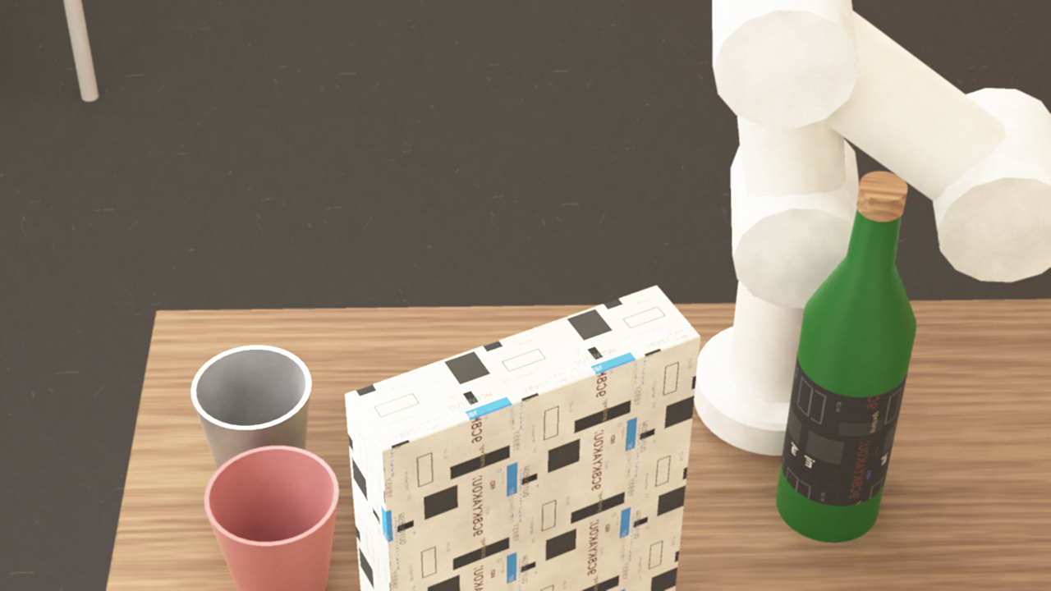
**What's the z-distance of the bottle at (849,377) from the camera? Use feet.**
4.0 ft

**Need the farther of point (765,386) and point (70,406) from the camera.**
point (70,406)

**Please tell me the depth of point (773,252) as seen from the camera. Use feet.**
4.2 ft

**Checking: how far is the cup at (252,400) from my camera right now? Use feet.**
4.5 ft

